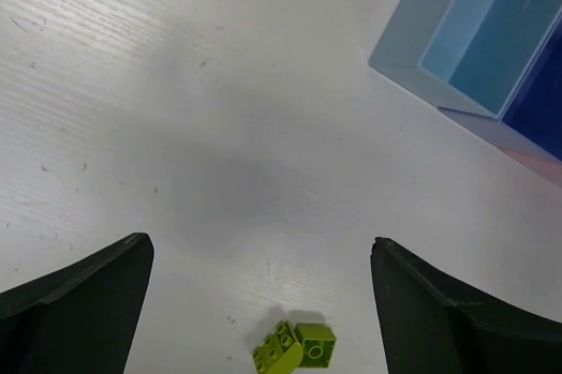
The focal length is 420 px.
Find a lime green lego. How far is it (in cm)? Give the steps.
Pixel: (277, 357)
Edges: (264, 342), (293, 369)
Size in pixels = √((293 − 264)² + (369 − 342)²) = 40 px
True size ≈ 3.3 cm
Distance = focal length × true size ÷ size in pixels = 420 × 3.3 ÷ 40 = 34.6 cm
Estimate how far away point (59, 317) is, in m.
0.087
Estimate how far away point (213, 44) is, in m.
0.289
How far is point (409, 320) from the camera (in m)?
0.105
